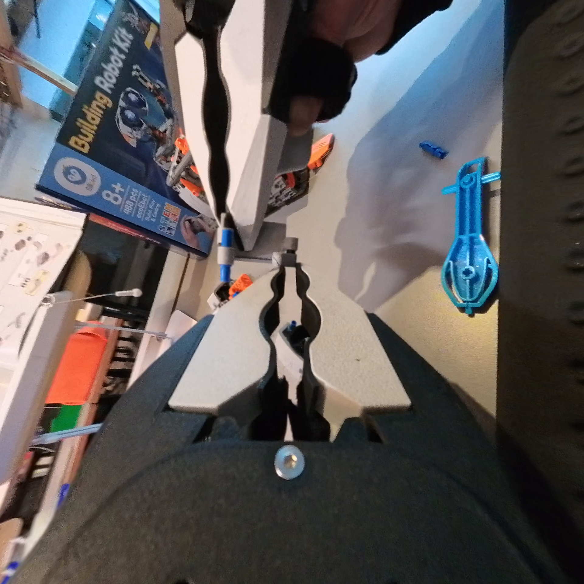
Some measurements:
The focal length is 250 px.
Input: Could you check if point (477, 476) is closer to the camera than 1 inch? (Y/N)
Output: N.
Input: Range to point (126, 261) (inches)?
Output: I'd estimate 52.4 inches.
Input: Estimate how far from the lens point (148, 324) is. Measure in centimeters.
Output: Its depth is about 60.1 centimeters.
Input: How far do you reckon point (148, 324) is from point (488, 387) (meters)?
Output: Straight line: 0.657 meters.
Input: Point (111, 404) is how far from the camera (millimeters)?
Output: Around 1709 millimeters.
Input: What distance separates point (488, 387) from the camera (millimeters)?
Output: Approximately 123 millimeters.
